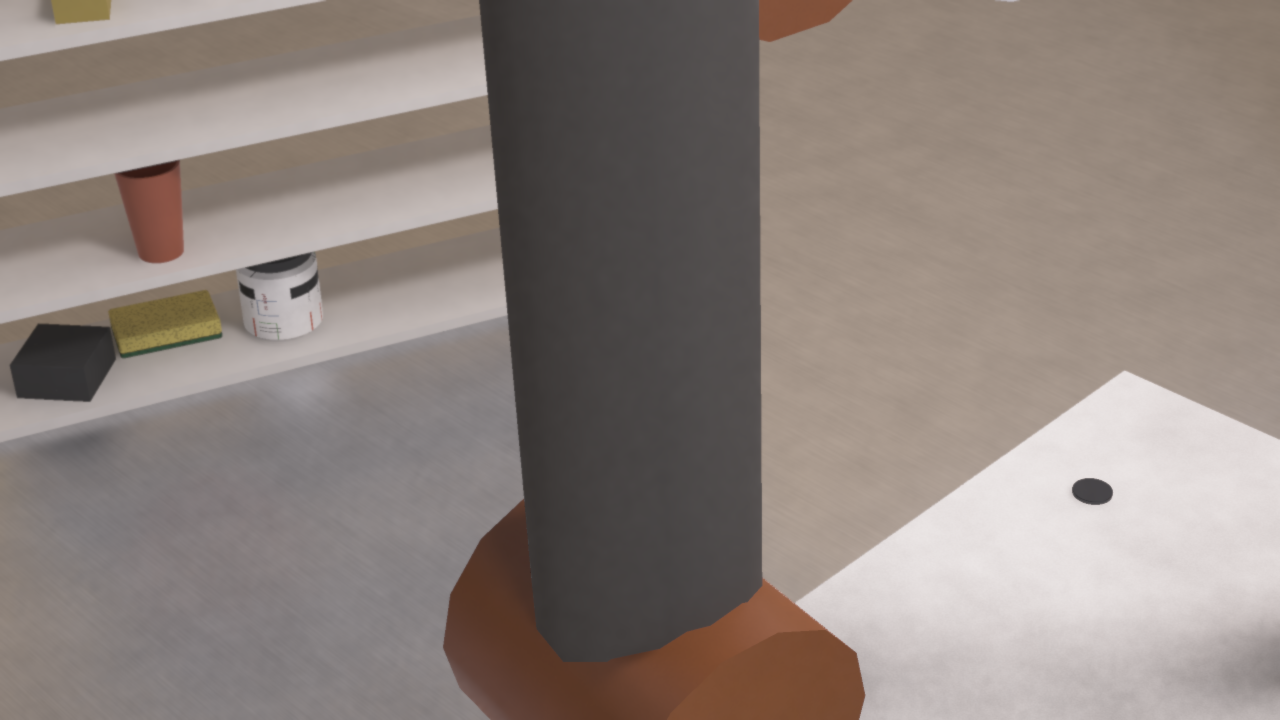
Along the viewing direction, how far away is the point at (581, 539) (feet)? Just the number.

1.6

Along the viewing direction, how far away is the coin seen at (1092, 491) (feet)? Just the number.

3.0

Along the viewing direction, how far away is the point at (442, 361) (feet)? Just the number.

7.3

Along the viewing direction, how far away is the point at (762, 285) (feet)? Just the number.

7.7

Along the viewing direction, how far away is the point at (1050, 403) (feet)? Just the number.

7.0

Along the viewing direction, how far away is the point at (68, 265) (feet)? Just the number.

6.9

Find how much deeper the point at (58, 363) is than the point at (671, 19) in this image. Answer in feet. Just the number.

5.6

